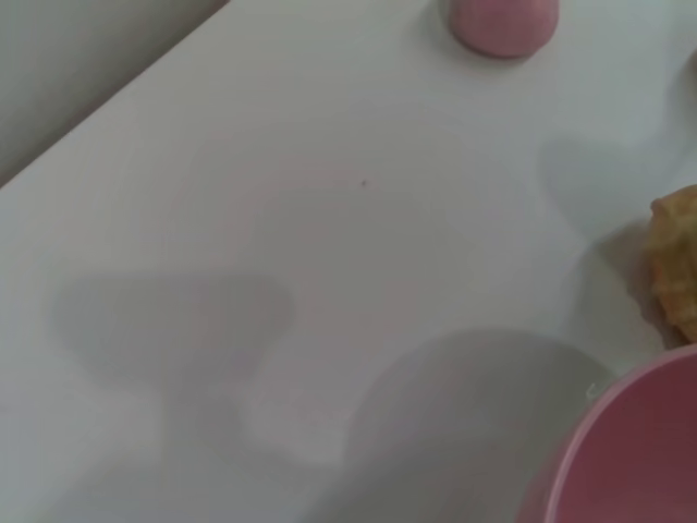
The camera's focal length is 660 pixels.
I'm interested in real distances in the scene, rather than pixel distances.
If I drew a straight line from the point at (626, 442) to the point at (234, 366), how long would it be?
16.8 centimetres
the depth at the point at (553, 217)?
35.0 centimetres
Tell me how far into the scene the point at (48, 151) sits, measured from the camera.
34.7 centimetres
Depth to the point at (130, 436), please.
29.4 centimetres
